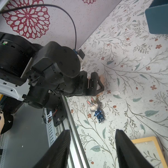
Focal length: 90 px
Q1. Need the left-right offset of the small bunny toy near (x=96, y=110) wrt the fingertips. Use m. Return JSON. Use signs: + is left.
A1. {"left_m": -0.012}

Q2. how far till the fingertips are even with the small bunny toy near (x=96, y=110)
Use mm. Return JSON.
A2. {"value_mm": 174}

